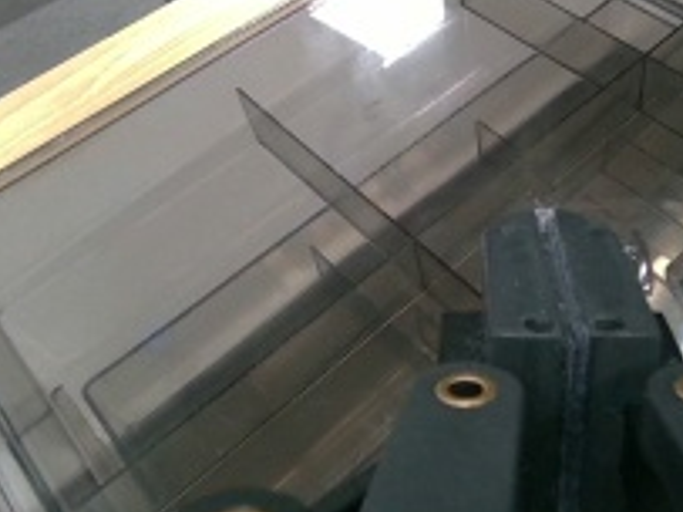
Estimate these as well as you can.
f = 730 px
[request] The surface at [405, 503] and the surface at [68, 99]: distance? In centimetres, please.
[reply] The actual distance between the surface at [405, 503] and the surface at [68, 99] is close to 34.1cm.
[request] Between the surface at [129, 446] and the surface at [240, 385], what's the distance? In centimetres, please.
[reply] The distance of the surface at [129, 446] from the surface at [240, 385] is about 3.4cm.
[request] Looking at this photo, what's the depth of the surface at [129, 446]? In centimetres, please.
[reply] Relative to the camera, the surface at [129, 446] sits at a depth of 22.3cm.
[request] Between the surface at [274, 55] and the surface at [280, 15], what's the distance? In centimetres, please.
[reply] The actual distance between the surface at [274, 55] and the surface at [280, 15] is close to 1.0cm.
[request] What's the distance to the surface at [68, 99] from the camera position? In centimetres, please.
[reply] The depth of the surface at [68, 99] is 36.0cm.
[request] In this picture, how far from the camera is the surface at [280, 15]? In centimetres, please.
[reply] The camera is separated from the surface at [280, 15] by 17.7cm.
